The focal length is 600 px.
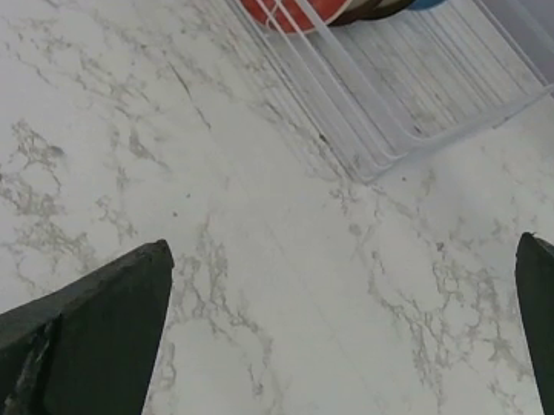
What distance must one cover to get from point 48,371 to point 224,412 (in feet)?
1.242

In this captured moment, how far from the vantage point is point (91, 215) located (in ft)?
1.622

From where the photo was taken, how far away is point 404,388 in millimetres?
509

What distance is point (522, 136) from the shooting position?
2.447ft

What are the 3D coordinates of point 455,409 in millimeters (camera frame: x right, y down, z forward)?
(154, 175, 515)

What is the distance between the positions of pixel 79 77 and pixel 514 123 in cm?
52.6

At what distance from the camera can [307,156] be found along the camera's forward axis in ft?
1.980

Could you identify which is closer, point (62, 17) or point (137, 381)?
point (137, 381)

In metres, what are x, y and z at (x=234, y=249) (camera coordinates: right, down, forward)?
(-0.035, 0.035, 0.522)

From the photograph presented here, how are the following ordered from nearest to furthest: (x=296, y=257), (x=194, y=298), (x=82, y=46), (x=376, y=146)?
1. (x=194, y=298)
2. (x=296, y=257)
3. (x=82, y=46)
4. (x=376, y=146)

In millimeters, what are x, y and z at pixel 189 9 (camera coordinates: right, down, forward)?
(-94, -213, 651)

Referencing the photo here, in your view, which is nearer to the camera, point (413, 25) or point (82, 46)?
point (82, 46)

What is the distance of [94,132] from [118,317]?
0.440 meters

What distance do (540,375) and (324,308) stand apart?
15.76 inches

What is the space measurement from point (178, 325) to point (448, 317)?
252 millimetres

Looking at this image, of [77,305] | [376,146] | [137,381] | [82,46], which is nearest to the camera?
[77,305]

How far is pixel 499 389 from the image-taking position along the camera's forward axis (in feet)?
1.772

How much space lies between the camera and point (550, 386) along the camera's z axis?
11.9cm

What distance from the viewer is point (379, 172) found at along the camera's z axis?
2.010ft

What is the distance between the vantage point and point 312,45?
69.5 centimetres

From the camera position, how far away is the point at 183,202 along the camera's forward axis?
1.735 feet

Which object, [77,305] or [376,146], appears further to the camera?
[376,146]

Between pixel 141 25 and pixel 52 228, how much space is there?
244 mm
